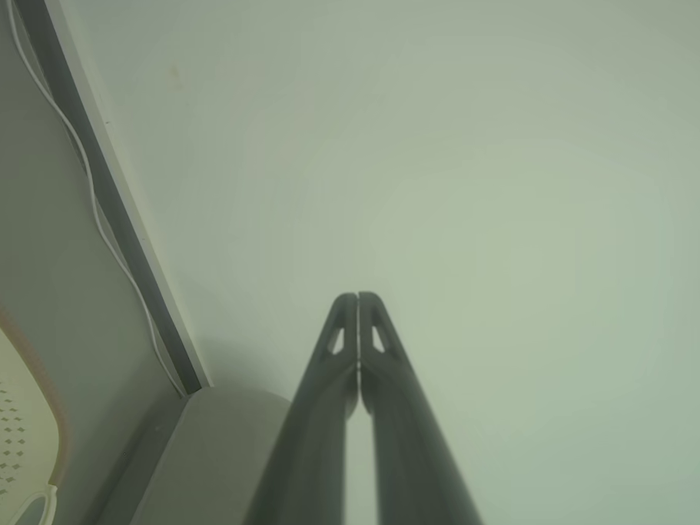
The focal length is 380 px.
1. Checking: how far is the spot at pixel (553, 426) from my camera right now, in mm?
916 millimeters
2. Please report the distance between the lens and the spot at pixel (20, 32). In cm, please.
57.2 centimeters
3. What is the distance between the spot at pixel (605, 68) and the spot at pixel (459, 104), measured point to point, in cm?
22.1 centimeters
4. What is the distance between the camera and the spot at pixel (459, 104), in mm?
588 millimeters
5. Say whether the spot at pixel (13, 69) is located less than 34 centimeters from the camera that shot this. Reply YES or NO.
NO
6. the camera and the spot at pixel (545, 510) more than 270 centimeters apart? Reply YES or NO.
NO
